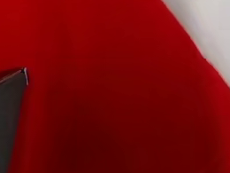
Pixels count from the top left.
Operator: Please tell me the depth of point [48, 117] as seen from the camera. (in inches)
Robot: Seen from the camera, point [48, 117] lies at a depth of 3.9 inches.
Operator: What's the distance to the t-shirt at [27, 53] from the camera position? (in inches)
Robot: From the lens, the t-shirt at [27, 53] is about 4.0 inches away.
Operator: Depth to point [142, 48], please. (in inches)
Robot: Looking through the camera, point [142, 48] is about 3.9 inches away.
Operator: How far off is point [170, 92] from whoever took this picture? (in inches)
Robot: Along the camera's viewing axis, point [170, 92] is 3.8 inches out.
Operator: Compute the depth of point [129, 18] in camera coordinates. (in inches)
Robot: The depth of point [129, 18] is 3.9 inches.
